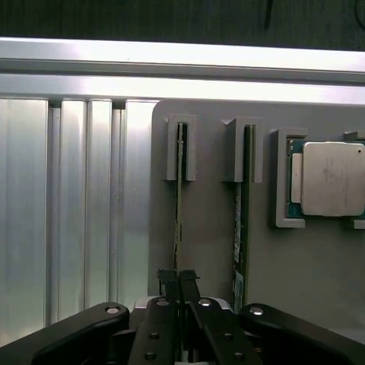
* **estimated depth of the square silver processor at pixel <334, 179> (cm):** 17.7
* **camera-to-ram at pixel <179, 190> distance (cm):** 16.0
* **depth of the slotted grey holder at pixel <282, 195> (cm):** 17.8
* **distance from camera to pixel <298, 198> (cm):** 17.7
* **estimated depth of pixel <318, 141> (cm):** 18.7
* **pixel <21, 73> depth from viewpoint (cm):** 18.4
* **lens-to-pixel <70, 230> distance (cm):** 18.4
* **larger camera distance pixel <289, 251> or pixel <266, 42>:** pixel <266, 42>
